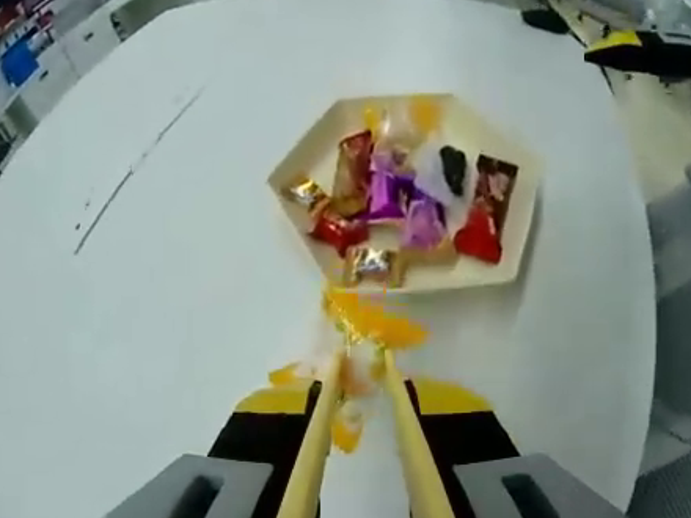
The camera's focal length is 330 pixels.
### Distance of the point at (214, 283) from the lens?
25.7cm

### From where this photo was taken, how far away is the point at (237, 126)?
34.8cm

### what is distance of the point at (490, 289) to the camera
22.6cm

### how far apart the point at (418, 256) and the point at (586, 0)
272.2cm

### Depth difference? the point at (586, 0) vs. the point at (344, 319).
118.5cm

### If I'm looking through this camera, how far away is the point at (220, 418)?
20.5cm

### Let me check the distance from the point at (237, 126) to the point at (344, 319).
29.4cm

